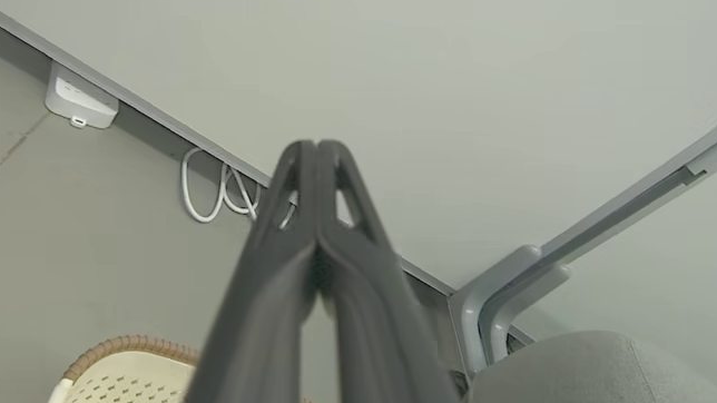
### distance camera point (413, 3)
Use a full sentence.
The camera is separated from point (413, 3) by 26 in.

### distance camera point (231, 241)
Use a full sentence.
The camera is separated from point (231, 241) by 32 in.

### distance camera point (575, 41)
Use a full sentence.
The camera is separated from point (575, 41) by 27 in.

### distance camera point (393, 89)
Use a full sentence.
The camera is separated from point (393, 89) by 29 in.

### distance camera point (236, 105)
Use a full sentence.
The camera is separated from point (236, 105) by 29 in.

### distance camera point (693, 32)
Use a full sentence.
The camera is separated from point (693, 32) by 27 in.

